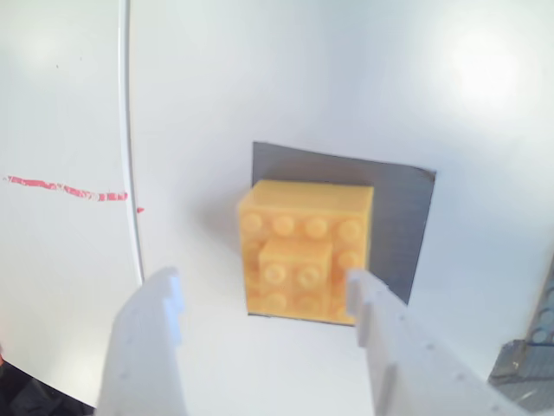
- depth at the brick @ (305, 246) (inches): 4.5
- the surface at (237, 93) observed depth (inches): 5.0
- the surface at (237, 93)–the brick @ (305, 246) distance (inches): 1.8
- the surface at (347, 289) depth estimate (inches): 4.4
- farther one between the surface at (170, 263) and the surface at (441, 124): surface at (170, 263)
